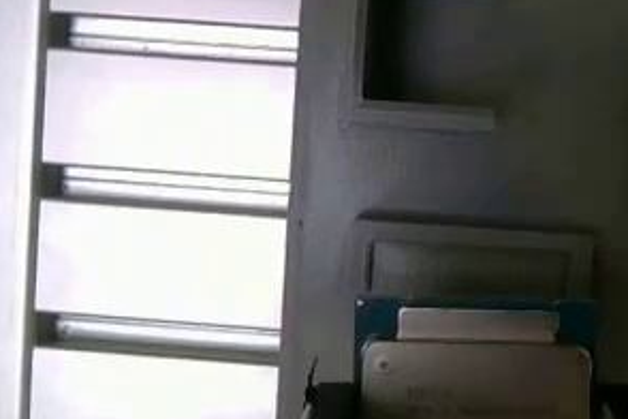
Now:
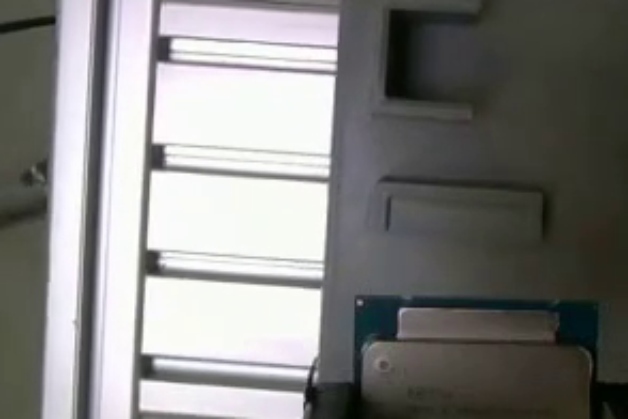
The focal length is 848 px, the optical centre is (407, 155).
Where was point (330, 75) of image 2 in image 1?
[288, 68]
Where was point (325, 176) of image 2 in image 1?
[282, 207]
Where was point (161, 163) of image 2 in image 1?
[59, 189]
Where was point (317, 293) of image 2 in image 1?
[272, 373]
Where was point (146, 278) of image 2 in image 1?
[34, 351]
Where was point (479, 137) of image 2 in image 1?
[501, 156]
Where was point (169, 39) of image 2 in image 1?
[66, 17]
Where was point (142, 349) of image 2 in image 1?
out of view
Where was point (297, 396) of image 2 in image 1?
out of view
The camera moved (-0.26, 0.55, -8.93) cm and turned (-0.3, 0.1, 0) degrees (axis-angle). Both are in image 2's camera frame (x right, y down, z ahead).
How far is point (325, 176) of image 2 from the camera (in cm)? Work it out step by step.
In image 1: (282, 207)
Lens distortion: small
Corrected for the turn = (282, 207) rotated by (0.3, -0.1, 0) degrees = (281, 203)
Parallax in x = 281 - 325 = -44 px
Pixels from centre = 281 - 407 = -126 px
Depth = (focal length * move right - pixels from centre * move ahead) / parallax = (848 * (-0.26) - (-126) * (-8.93)) / (-44) = (-220.48 - 1125.18) / (-44) = -1345.66 / (-44) = 30.6 cm
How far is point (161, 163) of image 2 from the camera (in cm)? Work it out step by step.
In image 1: (59, 189)
Lens distortion: small
Corrected for the turn = (59, 189) rotated by (0.3, -0.1, 0) degrees = (57, 185)
Parallax in x = 57 - 161 = -104 px
Pixels from centre = 57 - 407 = -350 px
Depth = (focal length * move right - pixels from centre * move ahead) / parallax = (848 * (-0.26) - (-350) * (-8.93)) / (-104) = (-220.48 - 3125.5) / (-104) = -3345.98 / (-104) = 32.2 cm
